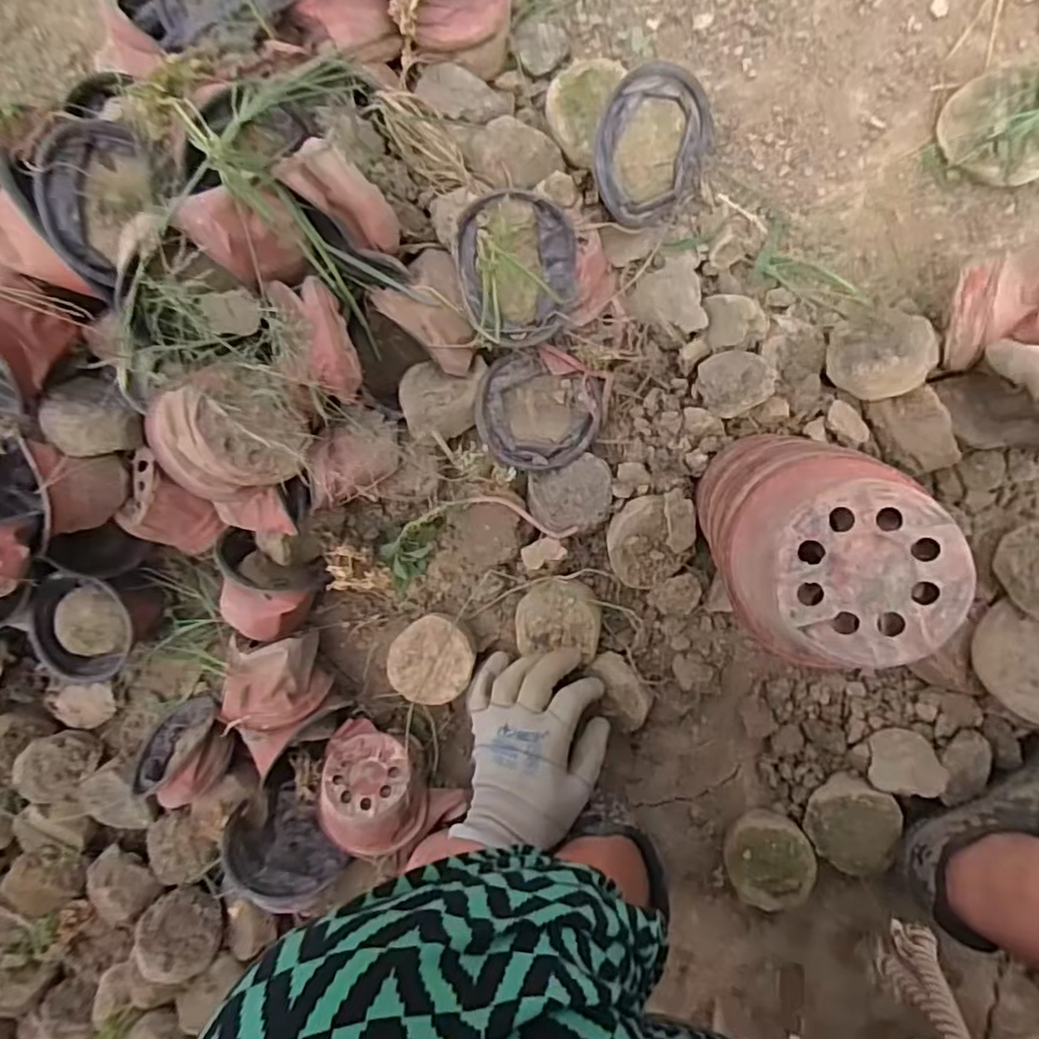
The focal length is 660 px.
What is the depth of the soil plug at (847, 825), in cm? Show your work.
Edges: (806, 805), (895, 850)
True size ~ 7.8 cm
Apparent size = sqrt((895 - 806)**2 + (850 - 805)**2) = 100 px
Distance from the camera = focal length * true size / apparent size = 660 * 7.8 / 100 = 51.5 cm
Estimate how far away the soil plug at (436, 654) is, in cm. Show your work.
Edges: (430, 614), (430, 706)
True size ~ 7.9 cm
Apparent size = 706 - 614 = 92 px
Distance from the camera = focal length * true size / apparent size = 660 * 7.9 / 92 = 56.7 cm
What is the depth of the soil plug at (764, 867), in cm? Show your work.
Edges: (767, 809), (767, 912)
True size ~ 8.4 cm
Apparent size = 912 - 809 = 103 px
Distance from the camera = focal length * true size / apparent size = 660 * 8.4 / 103 = 53.8 cm
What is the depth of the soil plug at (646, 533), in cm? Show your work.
Edges: (651, 494), (651, 589)
True size ~ 7.5 cm
Apparent size = 589 - 494 = 95 px
Distance from the camera = focal length * true size / apparent size = 660 * 7.5 / 95 = 52.1 cm
